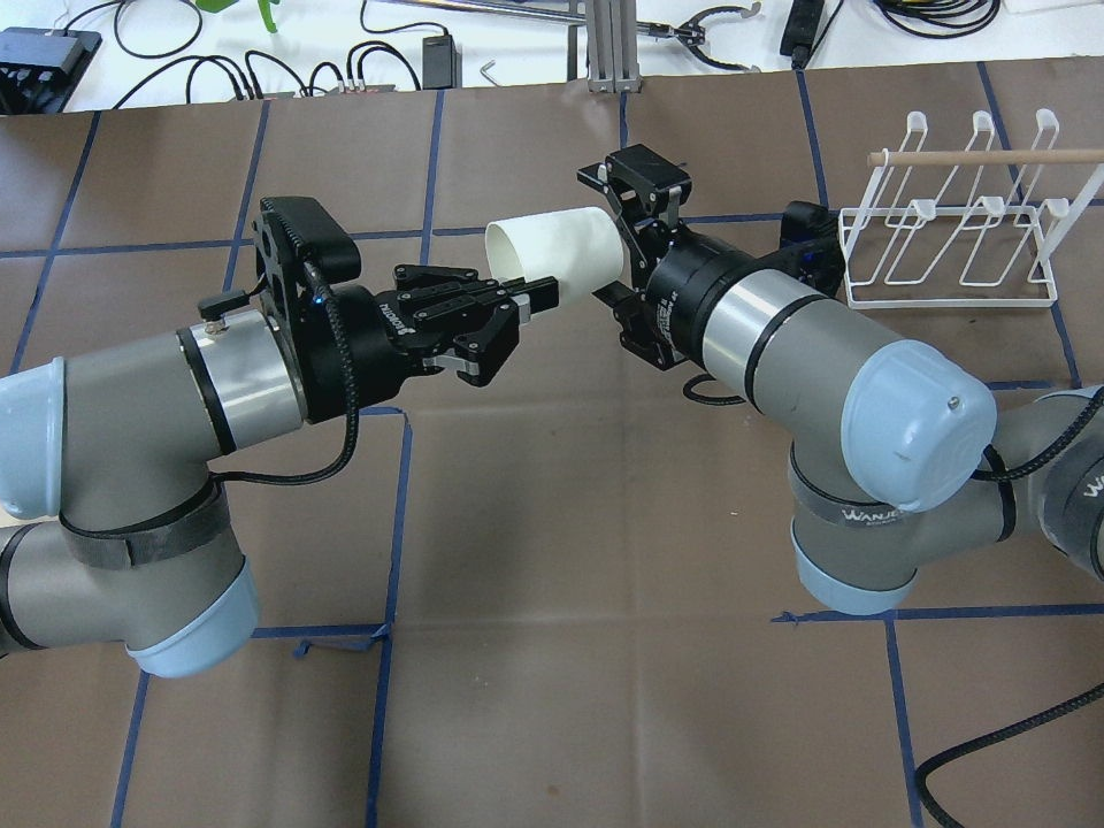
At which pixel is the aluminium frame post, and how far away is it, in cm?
(612, 62), 102.7 cm
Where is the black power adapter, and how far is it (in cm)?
(439, 56), 121.6 cm
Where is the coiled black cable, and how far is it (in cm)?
(929, 18), 120.8 cm
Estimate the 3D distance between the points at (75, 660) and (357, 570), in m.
0.286
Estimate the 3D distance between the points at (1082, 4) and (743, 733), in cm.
117.9
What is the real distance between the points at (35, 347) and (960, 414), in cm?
103.0
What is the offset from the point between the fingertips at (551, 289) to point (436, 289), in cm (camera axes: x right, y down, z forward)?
-7.2, 0.6, -3.7
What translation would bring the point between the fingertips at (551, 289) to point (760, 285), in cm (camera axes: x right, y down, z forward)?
12.6, 1.5, -10.7
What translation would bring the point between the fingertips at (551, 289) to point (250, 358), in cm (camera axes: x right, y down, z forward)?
-15.5, 5.7, -12.4
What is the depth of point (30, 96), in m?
1.227
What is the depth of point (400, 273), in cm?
55.0
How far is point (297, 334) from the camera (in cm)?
43.9
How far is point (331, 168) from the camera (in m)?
1.046
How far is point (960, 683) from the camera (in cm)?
74.6
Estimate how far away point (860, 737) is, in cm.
73.3
